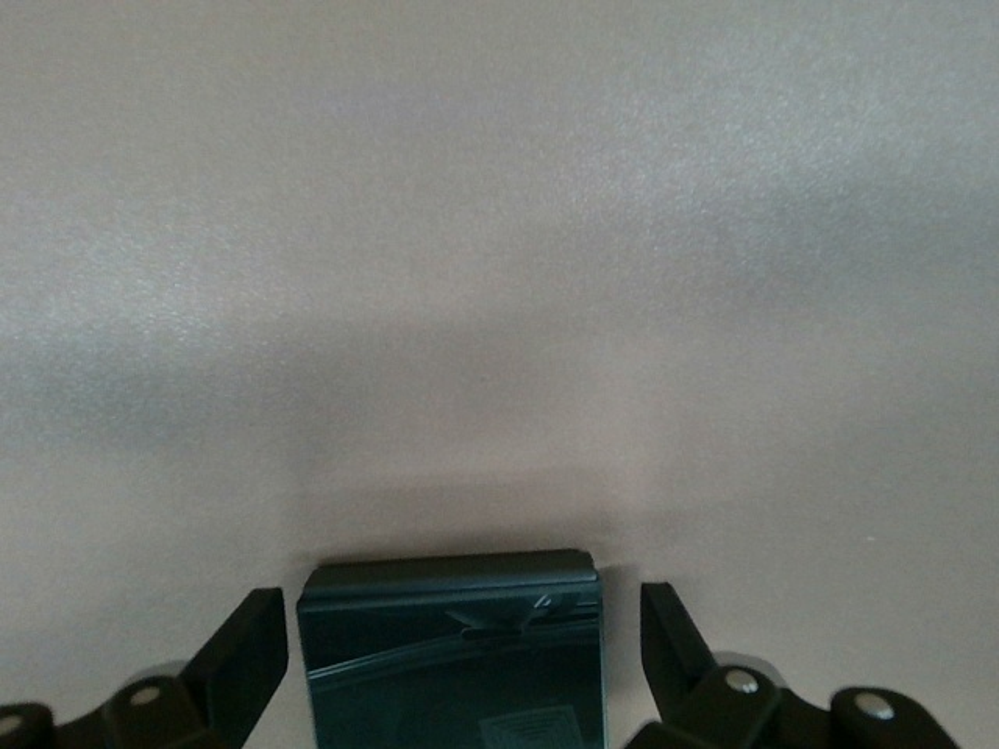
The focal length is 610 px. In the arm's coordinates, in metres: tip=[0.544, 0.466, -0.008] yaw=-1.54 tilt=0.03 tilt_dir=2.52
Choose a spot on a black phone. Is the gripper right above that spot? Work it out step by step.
Black phone: at (450, 649)
Where the gripper would land: (463, 596)
Offset right in the image ≈ -0.002 m
Offset up in the image ≈ 0.000 m
Image right, in the arm's axes = (cos(yaw), sin(yaw)) = (cos(-1.54), sin(-1.54)) = (0.031, -1.000)
Image up, in the arm's axes = (-sin(yaw), cos(yaw)) = (1.000, 0.031)
Move = offset right * image right + offset up * image up = -0.002 * (0.031, -1.000) + 0.000 * (1.000, 0.031) = (0.000, 0.002) m
New position = tip + move = (0.544, 0.466) + (0.000, 0.002) = (0.544, 0.468) m
Length of the move = sqrt(0.000^2 + 0.002^2) = 0.002 m
Lined up (within 0.02 m)? 0.002 < 0.02, so yes
